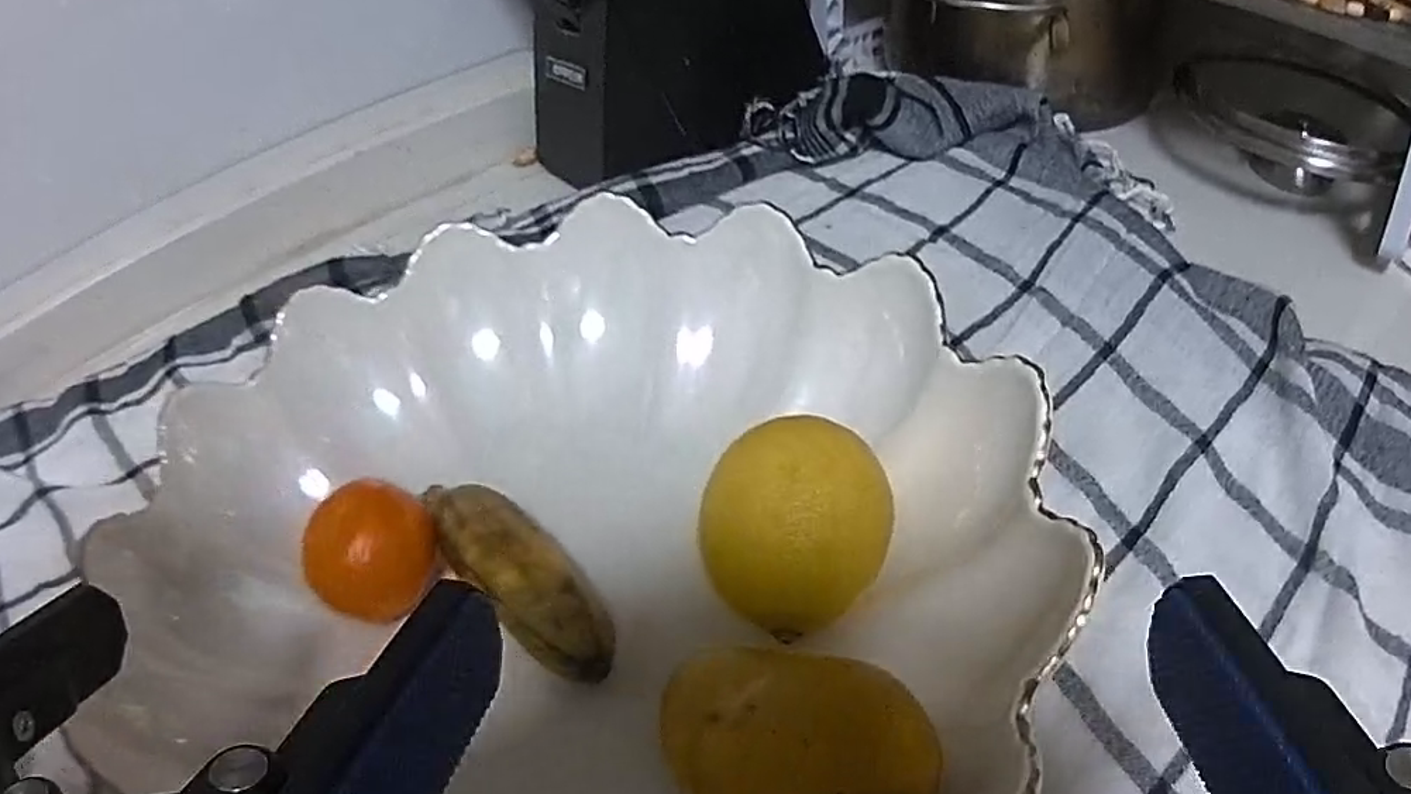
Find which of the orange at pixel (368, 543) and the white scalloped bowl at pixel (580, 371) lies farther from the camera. Measured from the camera, the farther of the orange at pixel (368, 543) and the white scalloped bowl at pixel (580, 371) is the white scalloped bowl.
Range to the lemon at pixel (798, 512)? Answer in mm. In camera coordinates, the lemon at pixel (798, 512) has a depth of 220 millimeters.
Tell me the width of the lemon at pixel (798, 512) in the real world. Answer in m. The real width of the lemon at pixel (798, 512) is roughly 0.058 meters.
